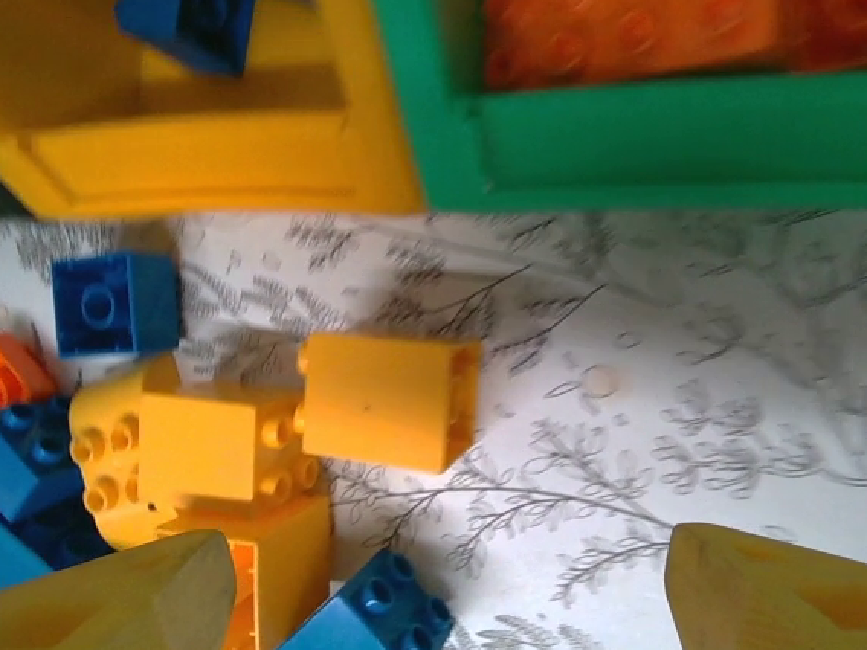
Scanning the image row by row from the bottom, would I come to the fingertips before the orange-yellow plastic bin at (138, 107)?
Yes
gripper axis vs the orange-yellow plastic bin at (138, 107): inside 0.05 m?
No
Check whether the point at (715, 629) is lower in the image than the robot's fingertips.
Yes
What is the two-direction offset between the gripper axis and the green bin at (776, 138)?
0.063 m right, then 0.057 m up
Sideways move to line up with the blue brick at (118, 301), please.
0.100 m left
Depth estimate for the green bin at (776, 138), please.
0.113 m
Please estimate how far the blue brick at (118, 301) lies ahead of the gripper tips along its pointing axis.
0.100 m
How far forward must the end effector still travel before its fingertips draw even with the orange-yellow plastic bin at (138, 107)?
0.138 m
